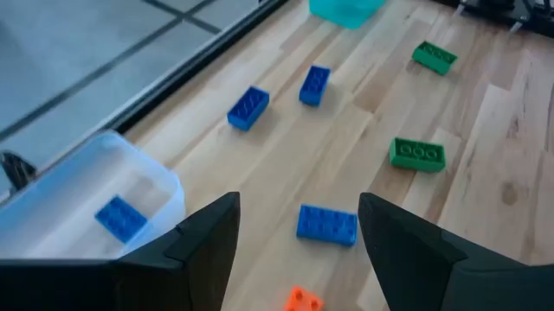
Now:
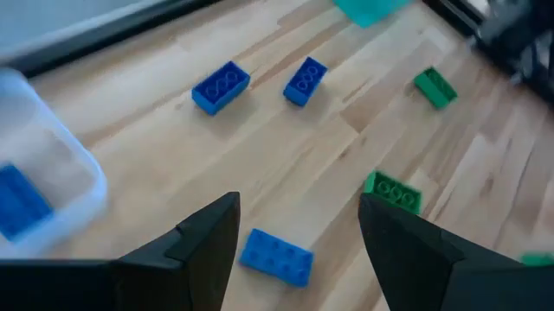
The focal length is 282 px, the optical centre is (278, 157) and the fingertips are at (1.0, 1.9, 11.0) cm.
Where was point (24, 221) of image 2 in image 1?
[132, 229]
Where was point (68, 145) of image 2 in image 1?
[150, 175]
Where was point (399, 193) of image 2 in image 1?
[421, 151]
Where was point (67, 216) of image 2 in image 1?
[157, 220]
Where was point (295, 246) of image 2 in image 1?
[339, 212]
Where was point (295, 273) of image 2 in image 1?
[344, 233]
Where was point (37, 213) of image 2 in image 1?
[139, 223]
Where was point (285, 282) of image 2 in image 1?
[337, 242]
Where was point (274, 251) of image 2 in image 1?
[323, 220]
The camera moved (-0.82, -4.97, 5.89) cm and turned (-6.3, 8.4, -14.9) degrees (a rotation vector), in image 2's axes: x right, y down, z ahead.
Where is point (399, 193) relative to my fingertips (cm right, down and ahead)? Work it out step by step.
Same point in image 1: (421, 151)
Lens distortion: small
Corrected for the turn = (421, 151) rotated by (6.3, -8.4, 14.9) degrees = (374, 151)
Parallax in y = 151 - 193 = -42 px
Pixels from centre = 151 - 157 = -6 px
Depth = (focal length · move down - pixels from centre · move ahead) / parallax = (282 · (-4.97) - (-6) · 5.89) / (-42) = (-1401.54 - (-35.34)) / (-42) = -1366.2 / (-42) = 32.5 cm
Right of the camera = (x - centre x) · depth / focal length = (399 - 278) · 32.5 / 282 = 13.9 cm
Down from the camera = (y - centre y) · depth / focal length = (193 - 157) · 32.5 / 282 = 4.1 cm
From the fingertips = (right, down, depth) - fingertips = (13.9, 4.1, 32.5) - (1.0, 1.9, 11.0) = (12.9, 2.2, 21.5) cm
Between the fingers? no
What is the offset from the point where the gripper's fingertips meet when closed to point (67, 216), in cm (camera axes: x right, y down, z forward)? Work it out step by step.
Same point in image 1: (157, 220)
Lens distortion: small
Corrected for the turn = (157, 220) rotated by (6.3, -8.4, 14.9) degrees = (97, 151)
Parallax in y = 151 - 216 = -65 px
Pixels from centre = 151 - 157 = -6 px
Depth = (focal length · move down - pixels from centre · move ahead) / parallax = (282 · (-4.97) - (-6) · 5.89) / (-65) = (-1401.54 - (-35.34)) / (-65) = -1366.2 / (-65) = 21.0 cm
Right of the camera ≈ -16.0 cm
Down from the camera ≈ 4.4 cm
From the fingertips = (right, down, depth) - fingertips = (-16.0, 4.4, 21.0) - (1.0, 1.9, 11.0) = (-17.0, 2.5, 10.0) cm
Between the fingers? no
